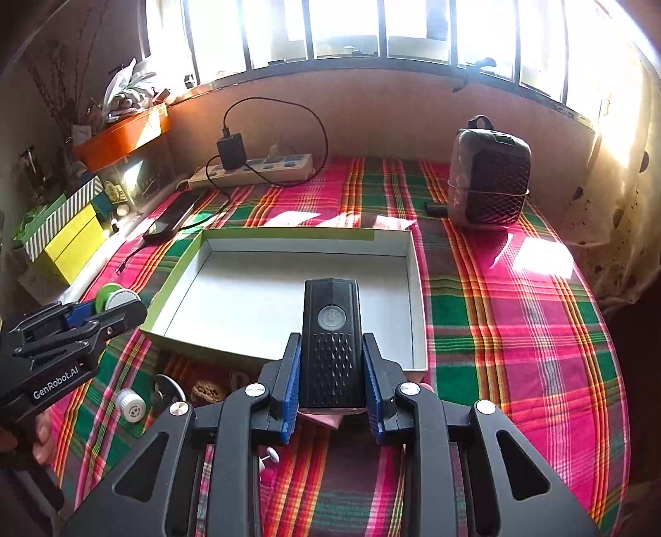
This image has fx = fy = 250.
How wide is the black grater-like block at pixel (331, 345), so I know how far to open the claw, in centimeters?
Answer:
2.6 cm
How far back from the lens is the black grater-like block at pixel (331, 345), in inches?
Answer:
4.2 in
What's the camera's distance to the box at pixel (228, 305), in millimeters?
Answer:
241 mm
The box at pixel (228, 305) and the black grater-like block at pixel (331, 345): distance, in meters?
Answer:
0.168 m
